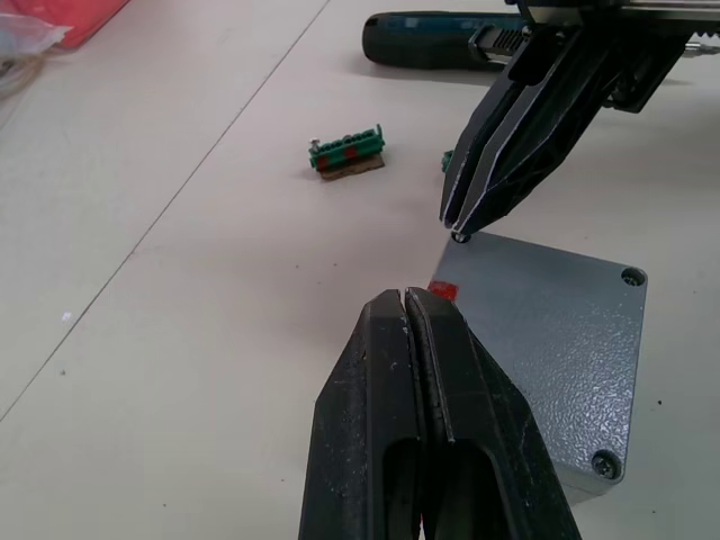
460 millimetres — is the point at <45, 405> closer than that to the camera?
yep
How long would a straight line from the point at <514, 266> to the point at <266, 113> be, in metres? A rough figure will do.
0.25 metres
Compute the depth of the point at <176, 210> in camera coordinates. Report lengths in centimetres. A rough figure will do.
29 centimetres
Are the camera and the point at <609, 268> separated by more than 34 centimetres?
nope
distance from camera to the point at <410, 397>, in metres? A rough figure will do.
0.06 metres
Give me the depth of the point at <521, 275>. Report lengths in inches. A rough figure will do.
6 inches
